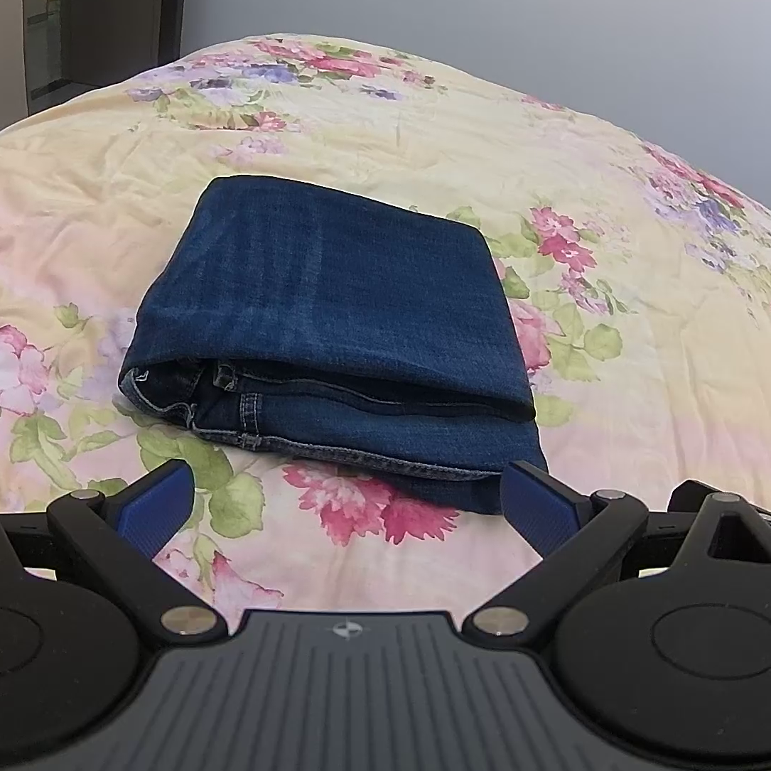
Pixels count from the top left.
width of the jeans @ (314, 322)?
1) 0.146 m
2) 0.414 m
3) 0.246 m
3) 0.246 m

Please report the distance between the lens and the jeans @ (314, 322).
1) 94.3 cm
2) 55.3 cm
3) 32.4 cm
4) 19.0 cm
3) 32.4 cm

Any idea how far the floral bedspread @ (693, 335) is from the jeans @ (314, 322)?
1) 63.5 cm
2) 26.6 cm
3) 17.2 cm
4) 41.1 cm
4) 41.1 cm

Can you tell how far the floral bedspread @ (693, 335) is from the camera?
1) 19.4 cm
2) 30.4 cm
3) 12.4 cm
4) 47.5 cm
4) 47.5 cm

